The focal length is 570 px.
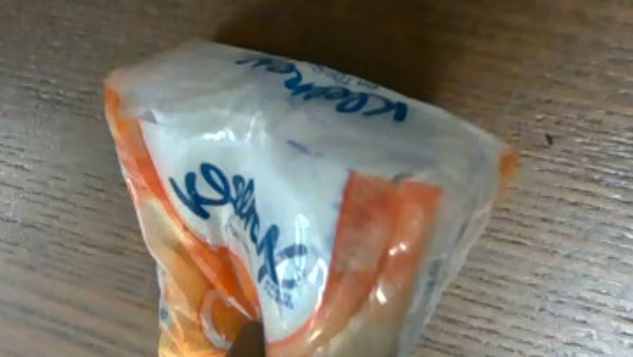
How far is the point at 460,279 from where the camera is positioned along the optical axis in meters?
0.098

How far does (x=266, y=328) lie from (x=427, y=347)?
0.043 metres

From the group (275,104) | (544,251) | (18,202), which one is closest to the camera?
(275,104)

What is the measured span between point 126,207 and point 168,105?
0.038 meters

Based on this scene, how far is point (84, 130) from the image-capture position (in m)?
0.103

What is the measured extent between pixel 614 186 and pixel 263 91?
5.4 centimetres

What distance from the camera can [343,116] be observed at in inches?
2.75

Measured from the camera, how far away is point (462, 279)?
0.321 feet

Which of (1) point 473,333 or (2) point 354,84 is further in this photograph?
(1) point 473,333

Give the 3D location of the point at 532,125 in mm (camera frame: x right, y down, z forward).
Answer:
(32, -8, 85)

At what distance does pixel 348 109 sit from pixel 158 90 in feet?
0.089

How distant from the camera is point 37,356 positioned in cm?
13.2

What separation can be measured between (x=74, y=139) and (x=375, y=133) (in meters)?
0.064

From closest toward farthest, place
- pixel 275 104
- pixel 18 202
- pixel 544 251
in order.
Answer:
pixel 275 104
pixel 544 251
pixel 18 202

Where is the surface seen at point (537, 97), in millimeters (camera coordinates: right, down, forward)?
(32, -12, 83)

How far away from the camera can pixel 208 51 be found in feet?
0.273

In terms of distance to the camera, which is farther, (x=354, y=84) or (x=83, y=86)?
(x=83, y=86)

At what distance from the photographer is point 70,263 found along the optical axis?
11.8 cm

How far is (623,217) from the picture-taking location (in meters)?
0.087

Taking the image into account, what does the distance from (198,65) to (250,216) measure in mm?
23

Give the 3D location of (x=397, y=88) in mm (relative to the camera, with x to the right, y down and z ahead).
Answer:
(12, -14, 86)

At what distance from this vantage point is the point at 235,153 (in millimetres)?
73

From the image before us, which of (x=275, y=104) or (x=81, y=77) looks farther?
(x=81, y=77)
